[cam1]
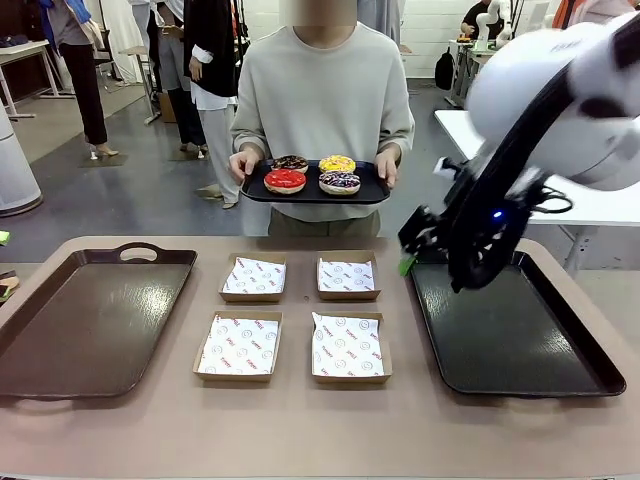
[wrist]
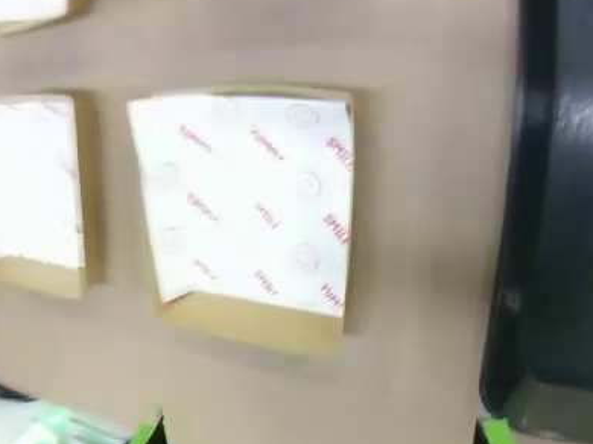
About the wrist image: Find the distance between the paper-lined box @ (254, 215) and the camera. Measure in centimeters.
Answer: Approximately 33.4 cm
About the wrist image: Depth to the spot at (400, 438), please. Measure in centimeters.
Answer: Approximately 32.9 cm
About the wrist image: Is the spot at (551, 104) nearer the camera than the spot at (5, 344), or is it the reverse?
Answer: The spot at (551, 104)
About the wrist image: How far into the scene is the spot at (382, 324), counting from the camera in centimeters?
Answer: Approximately 31.6 cm
